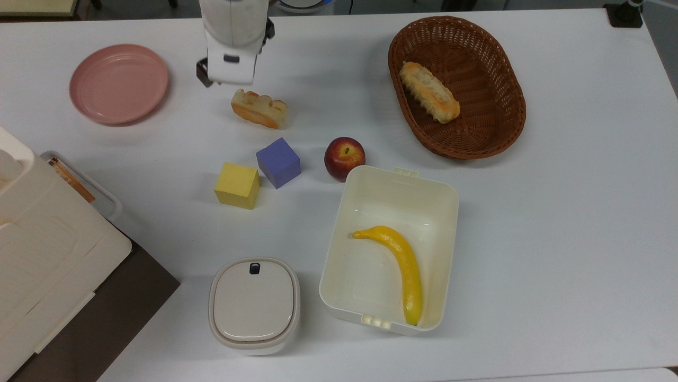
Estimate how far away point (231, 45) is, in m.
0.647
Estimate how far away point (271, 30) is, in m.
0.790
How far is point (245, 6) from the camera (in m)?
0.543
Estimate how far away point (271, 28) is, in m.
0.778
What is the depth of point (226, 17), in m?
0.558
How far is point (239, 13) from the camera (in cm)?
55.3
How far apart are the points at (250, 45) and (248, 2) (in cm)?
12.1
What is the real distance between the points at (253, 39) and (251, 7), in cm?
10.3
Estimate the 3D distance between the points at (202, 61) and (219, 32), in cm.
13.8
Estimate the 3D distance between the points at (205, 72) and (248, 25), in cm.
19.8
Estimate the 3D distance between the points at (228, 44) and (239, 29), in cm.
5.7
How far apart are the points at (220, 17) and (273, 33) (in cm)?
25.6
